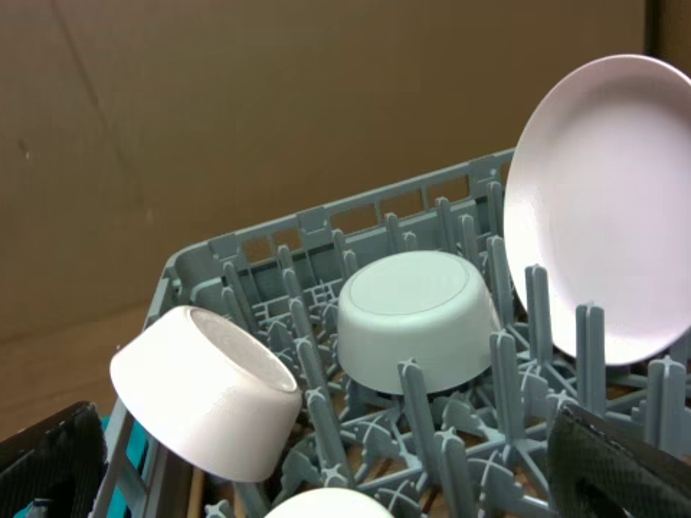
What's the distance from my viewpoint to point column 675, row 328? 24.4 cm
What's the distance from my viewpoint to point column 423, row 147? 59.0 cm
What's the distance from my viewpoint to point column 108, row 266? 59.2 cm
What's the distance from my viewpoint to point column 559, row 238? 35.1 cm
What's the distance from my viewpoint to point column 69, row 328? 60.0 cm
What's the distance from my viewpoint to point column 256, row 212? 59.3 cm
